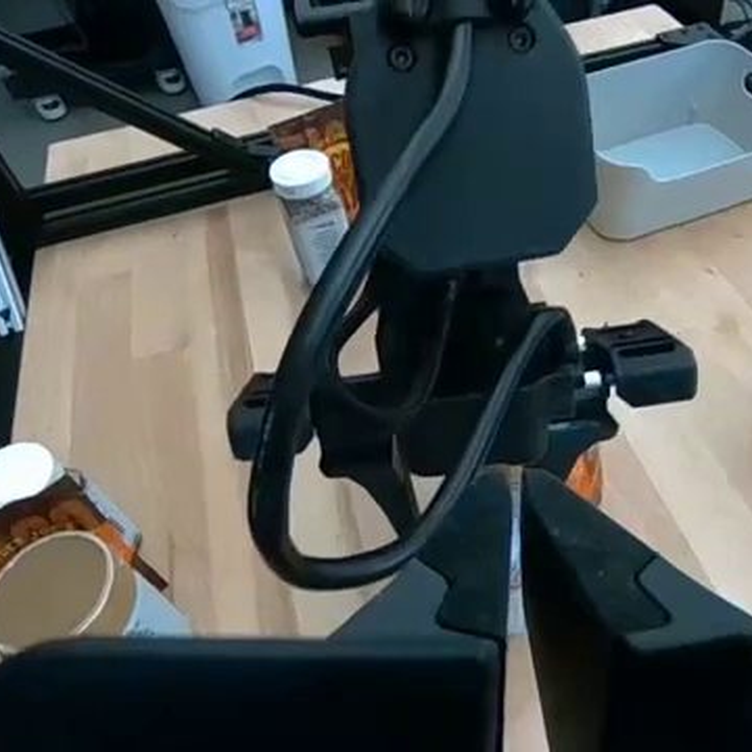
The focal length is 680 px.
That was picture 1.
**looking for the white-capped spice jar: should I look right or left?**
left

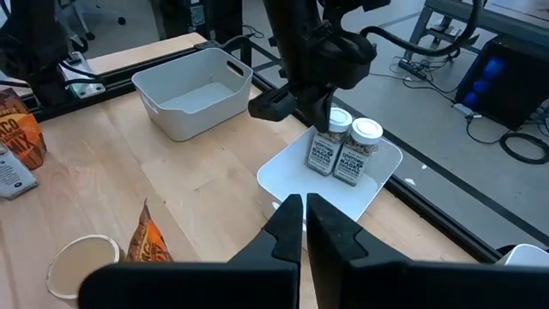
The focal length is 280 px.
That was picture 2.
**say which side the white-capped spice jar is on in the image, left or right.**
right

